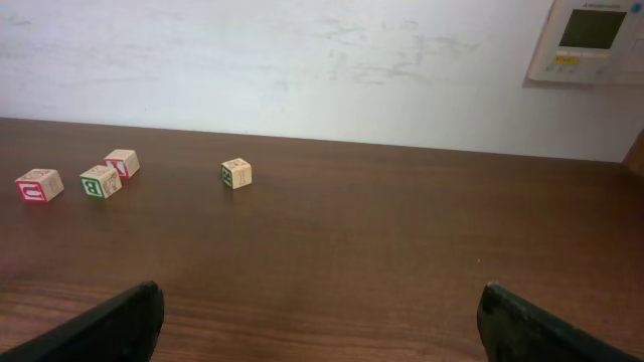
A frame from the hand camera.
[request] Any idea how wide the pale wooden block at pixel (235, 167) is? I need it in centimetres.
[reply] 4.1
[request] What's the range from the camera to the green-printed block at pixel (91, 184)? I need it in centimetres.
[reply] 41.2
